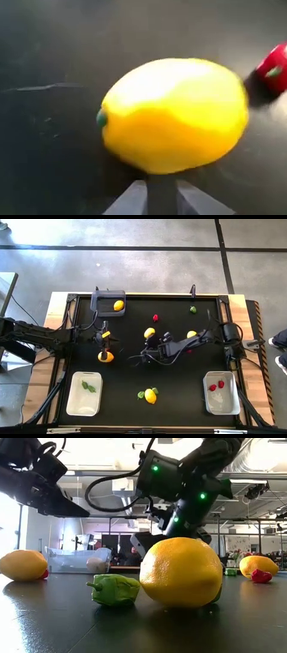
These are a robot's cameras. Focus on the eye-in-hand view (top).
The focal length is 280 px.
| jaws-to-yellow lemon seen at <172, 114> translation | Right by 0.2 cm; up by 2.9 cm; forward by 0.8 cm. |
